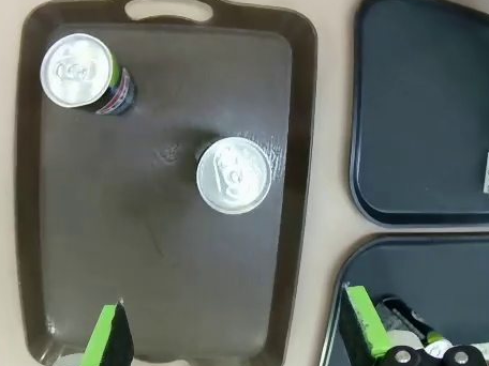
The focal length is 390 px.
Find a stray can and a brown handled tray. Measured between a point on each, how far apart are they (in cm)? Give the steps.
Stray can: pixel (82, 75), depth ≈ 24.8 cm
Brown handled tray: pixel (115, 225), depth ≈ 38.6 cm
Offset across the image ≈ 11.4 cm
Depth offset = 38.6 − 24.8 = 13.8 cm
Distance = √(offset across the image² + depth offset²) = √(11.4² + 13.8²) = 17.9 cm
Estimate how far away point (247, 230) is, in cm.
39.0
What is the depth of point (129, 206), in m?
0.38
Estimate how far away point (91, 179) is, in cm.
37.8
